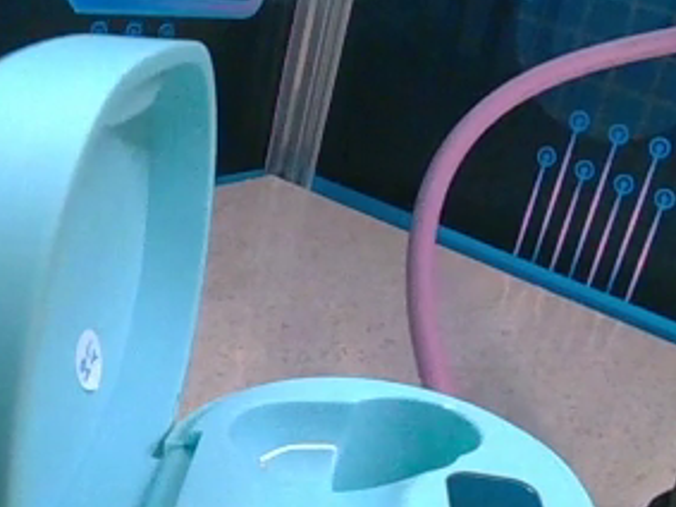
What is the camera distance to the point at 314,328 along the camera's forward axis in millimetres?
607

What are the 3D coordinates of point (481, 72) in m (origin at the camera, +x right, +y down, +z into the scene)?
(0.131, -0.164, 0.851)

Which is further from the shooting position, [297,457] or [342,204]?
[342,204]

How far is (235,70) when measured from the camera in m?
0.864

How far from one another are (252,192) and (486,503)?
2.526 ft

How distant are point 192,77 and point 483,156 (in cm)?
80.0

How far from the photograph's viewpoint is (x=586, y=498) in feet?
0.263

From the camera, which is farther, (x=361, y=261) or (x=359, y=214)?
(x=359, y=214)

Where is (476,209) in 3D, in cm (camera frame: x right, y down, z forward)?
(13.1, -4.1, 87.8)

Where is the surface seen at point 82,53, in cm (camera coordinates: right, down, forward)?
(-1.7, -1.3, 6.4)

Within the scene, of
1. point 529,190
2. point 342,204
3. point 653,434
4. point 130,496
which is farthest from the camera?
point 342,204

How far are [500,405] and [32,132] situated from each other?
0.529 metres

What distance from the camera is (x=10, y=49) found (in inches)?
25.65

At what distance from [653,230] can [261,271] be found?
34.6 cm

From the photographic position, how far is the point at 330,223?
81.0 centimetres

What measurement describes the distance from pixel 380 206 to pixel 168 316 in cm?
83.2

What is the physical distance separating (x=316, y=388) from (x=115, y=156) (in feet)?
0.101

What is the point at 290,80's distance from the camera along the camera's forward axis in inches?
36.26

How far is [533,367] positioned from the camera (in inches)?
24.55

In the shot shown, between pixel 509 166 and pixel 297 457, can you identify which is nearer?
pixel 297 457

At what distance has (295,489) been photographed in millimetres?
78

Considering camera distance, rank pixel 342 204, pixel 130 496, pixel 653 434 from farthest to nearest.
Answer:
pixel 342 204 > pixel 653 434 > pixel 130 496

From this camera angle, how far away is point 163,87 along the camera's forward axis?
79 millimetres
